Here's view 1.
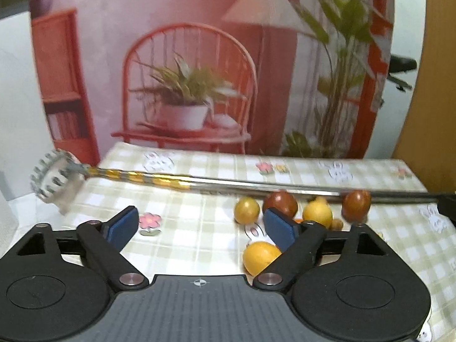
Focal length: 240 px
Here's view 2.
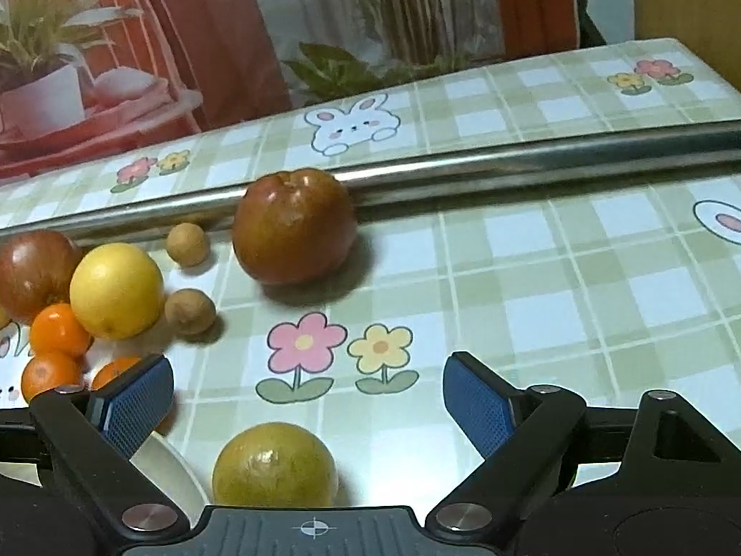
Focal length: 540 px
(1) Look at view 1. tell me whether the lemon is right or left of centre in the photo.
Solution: Right.
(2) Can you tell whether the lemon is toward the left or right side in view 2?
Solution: Left.
